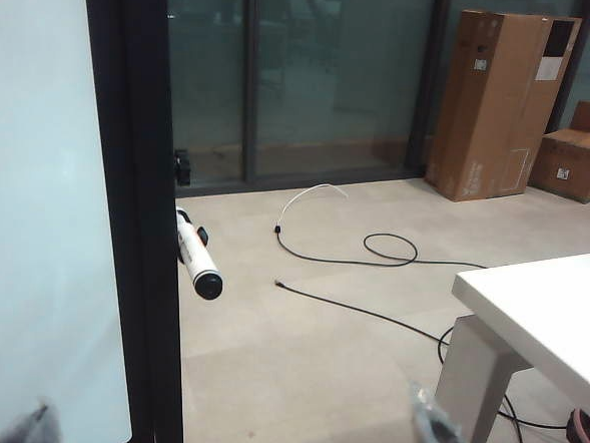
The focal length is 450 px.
Question: how far are the fingertips from the whiteboard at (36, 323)?
a. 13 in
b. 9 in
Answer: b

